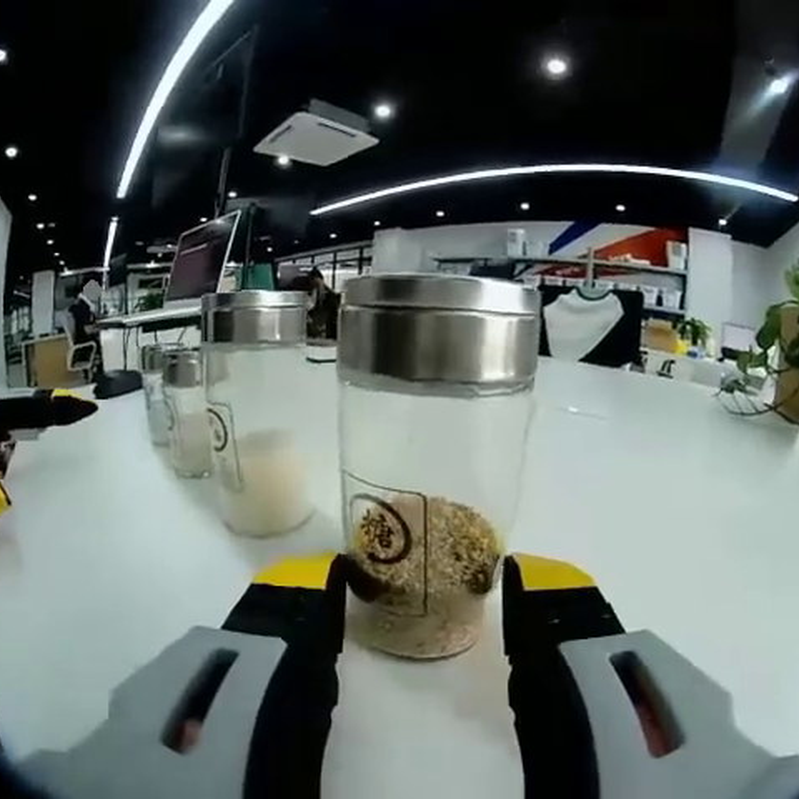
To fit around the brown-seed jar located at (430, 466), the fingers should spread 1.9 in.
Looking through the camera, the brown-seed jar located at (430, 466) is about 3.3 in away.
